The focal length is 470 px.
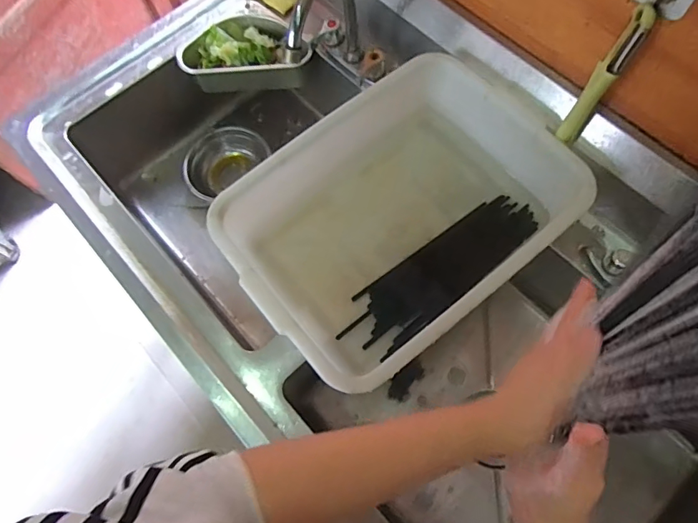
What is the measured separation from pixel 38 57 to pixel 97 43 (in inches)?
7.60

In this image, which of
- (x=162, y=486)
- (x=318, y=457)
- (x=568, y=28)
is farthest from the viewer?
(x=568, y=28)

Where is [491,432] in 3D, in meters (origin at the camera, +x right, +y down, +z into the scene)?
(0.103, 0.124, 0.342)

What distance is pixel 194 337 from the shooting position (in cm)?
62.2

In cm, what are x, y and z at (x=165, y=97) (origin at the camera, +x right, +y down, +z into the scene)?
(-32.2, -28.8, 82.9)

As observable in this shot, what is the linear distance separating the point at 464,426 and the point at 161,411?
1191 millimetres

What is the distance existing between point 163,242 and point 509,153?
23.66 inches

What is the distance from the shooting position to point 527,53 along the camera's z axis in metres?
0.612

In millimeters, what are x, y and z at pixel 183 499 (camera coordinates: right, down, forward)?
(-101, 146, 290)

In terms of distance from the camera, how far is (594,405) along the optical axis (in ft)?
1.015

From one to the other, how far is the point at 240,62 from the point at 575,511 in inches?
30.60

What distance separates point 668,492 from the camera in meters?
0.669

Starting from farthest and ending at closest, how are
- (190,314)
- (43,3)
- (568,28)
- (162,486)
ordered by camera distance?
(43,3)
(190,314)
(568,28)
(162,486)

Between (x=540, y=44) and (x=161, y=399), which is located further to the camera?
(x=161, y=399)

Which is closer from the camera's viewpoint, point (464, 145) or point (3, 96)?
point (464, 145)

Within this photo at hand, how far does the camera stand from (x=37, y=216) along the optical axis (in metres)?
1.462

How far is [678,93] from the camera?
0.502 m

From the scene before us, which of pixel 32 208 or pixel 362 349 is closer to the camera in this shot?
pixel 362 349

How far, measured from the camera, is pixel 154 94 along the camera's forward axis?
2.663ft

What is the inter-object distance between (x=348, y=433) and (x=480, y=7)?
56.1cm

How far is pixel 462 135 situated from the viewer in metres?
0.680

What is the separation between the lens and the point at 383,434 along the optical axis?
352 millimetres

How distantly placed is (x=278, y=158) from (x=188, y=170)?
0.343 m
